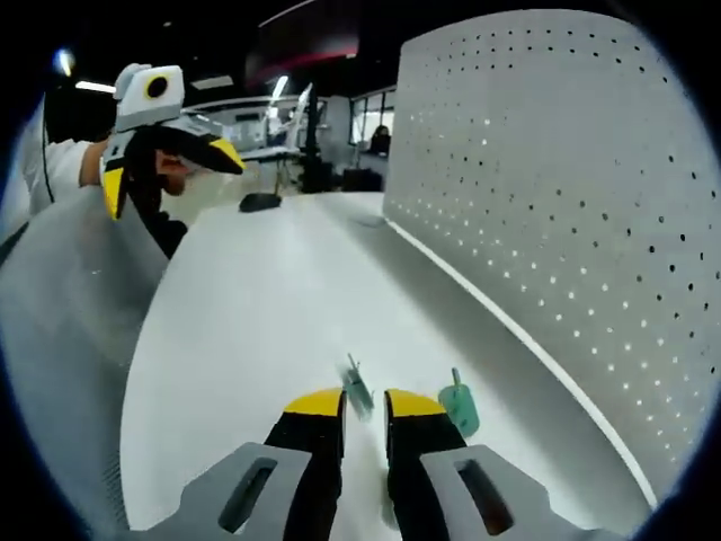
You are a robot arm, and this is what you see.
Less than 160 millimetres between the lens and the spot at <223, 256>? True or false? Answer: false
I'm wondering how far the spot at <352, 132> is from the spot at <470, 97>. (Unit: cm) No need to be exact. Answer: About 527 centimetres, straight-line.
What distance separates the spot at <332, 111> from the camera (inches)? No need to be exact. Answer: That's 169 inches.
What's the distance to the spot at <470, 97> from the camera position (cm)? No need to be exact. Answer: Roughly 20 centimetres from the viewpoint.
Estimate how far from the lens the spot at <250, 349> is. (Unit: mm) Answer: That's 174 millimetres.
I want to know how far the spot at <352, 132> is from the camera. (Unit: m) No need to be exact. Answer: Close to 4.53 metres.
